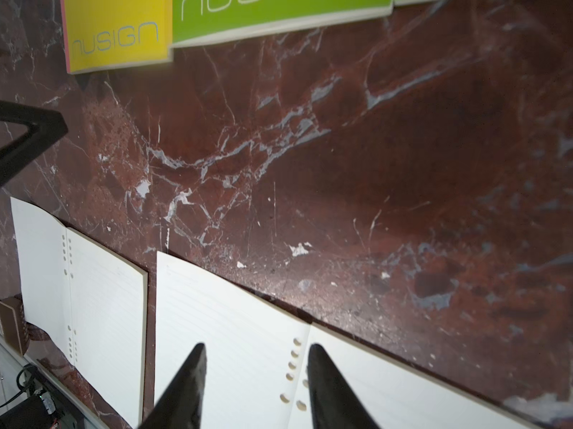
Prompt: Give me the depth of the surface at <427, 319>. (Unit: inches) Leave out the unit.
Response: 5.6

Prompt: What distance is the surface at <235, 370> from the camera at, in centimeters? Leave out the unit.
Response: 20.1

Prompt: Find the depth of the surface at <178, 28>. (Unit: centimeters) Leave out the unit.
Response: 16.0

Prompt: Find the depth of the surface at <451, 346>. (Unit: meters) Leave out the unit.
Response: 0.140

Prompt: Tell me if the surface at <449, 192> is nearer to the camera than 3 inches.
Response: no

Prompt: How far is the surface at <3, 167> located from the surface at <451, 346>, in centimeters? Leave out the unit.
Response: 28.1

